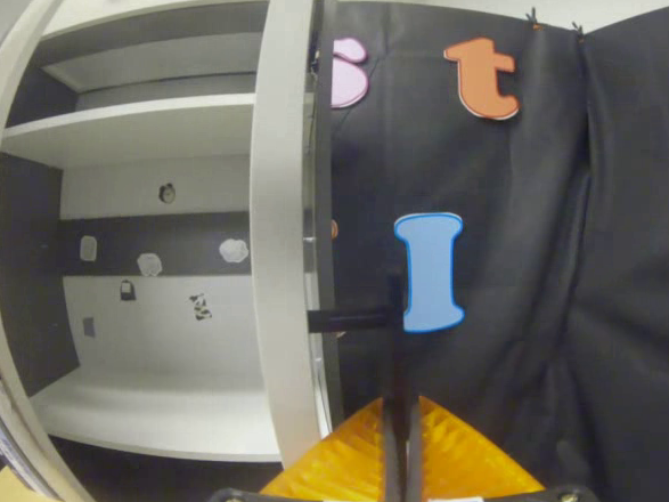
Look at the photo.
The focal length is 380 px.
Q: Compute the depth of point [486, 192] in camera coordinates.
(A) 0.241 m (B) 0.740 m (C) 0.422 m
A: B
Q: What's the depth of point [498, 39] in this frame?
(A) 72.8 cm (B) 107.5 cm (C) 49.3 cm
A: A
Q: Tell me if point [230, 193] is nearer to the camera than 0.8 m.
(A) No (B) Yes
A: B
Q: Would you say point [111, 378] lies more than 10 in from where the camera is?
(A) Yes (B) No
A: A
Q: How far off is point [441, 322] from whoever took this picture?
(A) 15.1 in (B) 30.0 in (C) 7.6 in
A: B
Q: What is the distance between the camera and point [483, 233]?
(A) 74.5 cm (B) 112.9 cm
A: A
